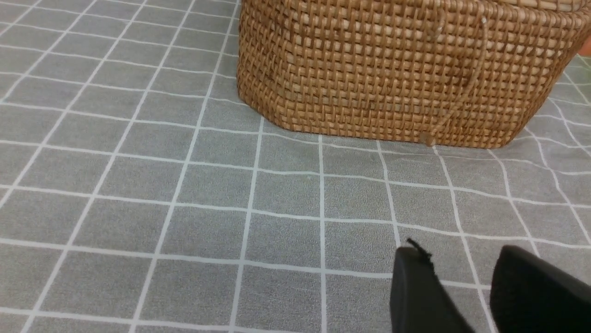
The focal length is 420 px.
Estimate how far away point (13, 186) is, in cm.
25.5
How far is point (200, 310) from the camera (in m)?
0.22
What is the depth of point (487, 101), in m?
0.32
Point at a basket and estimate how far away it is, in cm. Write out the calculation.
Location: (397, 78)
Opposite edges: (236, 74), (560, 74)
Apparent span = 560 - 236 = 324 px
True span ≈ 24.9 cm
Depth = focal length * true span / apparent span = 420 * 24.9 / 324 = 32.3 cm
